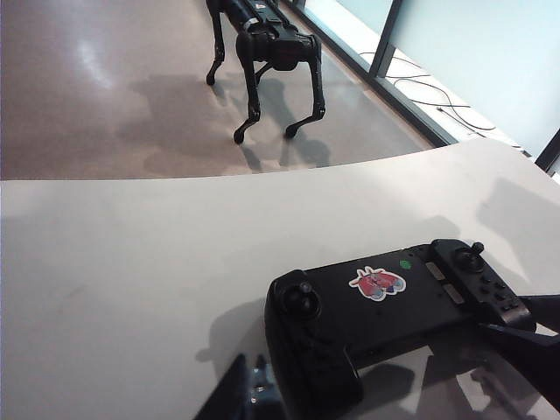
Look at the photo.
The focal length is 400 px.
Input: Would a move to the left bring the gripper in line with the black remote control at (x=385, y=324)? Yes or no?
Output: No.
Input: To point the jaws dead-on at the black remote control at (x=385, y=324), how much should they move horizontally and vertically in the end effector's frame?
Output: 87 millimeters right, then 156 millimeters down.
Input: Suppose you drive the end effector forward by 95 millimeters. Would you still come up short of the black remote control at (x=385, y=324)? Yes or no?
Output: Yes.
